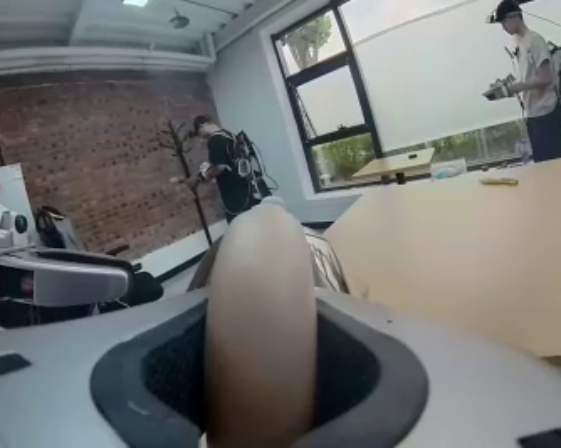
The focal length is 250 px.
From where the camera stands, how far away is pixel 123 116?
2.266 m

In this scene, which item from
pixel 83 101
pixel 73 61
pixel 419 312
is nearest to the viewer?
pixel 419 312

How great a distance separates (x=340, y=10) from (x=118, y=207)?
3.167m

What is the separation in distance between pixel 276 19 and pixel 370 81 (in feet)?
4.184

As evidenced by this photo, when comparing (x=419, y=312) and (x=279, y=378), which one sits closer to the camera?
(x=279, y=378)

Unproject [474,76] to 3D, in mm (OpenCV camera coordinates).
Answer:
(1837, -1247, 1769)

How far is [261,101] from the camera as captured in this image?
9.216 feet

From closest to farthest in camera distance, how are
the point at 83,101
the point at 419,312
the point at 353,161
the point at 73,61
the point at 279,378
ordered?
the point at 279,378
the point at 419,312
the point at 73,61
the point at 83,101
the point at 353,161

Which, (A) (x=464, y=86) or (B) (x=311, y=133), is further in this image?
(B) (x=311, y=133)

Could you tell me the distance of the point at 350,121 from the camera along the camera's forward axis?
2628 millimetres

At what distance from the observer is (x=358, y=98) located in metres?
2.412

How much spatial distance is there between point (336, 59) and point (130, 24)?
2.299 metres

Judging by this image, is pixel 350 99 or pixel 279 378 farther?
pixel 350 99

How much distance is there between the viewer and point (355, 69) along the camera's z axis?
2.292m

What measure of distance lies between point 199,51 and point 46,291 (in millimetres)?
3696

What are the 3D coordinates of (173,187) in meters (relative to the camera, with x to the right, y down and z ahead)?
(-1.241, -0.396, 2.793)

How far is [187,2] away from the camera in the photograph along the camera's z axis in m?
1.819

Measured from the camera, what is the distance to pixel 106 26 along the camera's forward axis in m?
1.715

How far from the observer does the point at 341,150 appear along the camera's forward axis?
284.8 centimetres

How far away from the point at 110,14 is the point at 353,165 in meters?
3.074

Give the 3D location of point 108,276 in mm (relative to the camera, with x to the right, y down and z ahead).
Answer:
(-119, 42, 161)

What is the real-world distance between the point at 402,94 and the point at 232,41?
7.145ft

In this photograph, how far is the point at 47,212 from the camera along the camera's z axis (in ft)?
3.966
